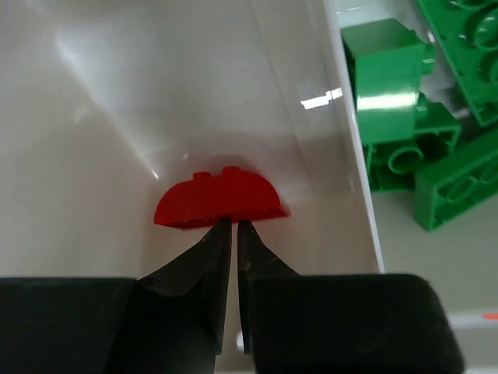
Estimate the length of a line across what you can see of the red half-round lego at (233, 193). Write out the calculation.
Real span ~ 6.1 cm
Opposite edges: (158, 203), (275, 189)
Apparent span = sqrt((275 - 158)**2 + (203 - 189)**2) = 118 px
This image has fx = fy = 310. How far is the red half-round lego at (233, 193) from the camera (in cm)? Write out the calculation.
Depth = focal length * real span / apparent span = 310 * 6.1 / 118 = 16.0 cm
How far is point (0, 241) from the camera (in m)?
0.09
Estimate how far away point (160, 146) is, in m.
0.15
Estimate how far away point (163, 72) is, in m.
0.13
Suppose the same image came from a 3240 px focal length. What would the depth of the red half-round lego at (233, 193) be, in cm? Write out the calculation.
Depth = focal length * real span / apparent span = 3240 * 6.1 / 118 = 167.5 cm
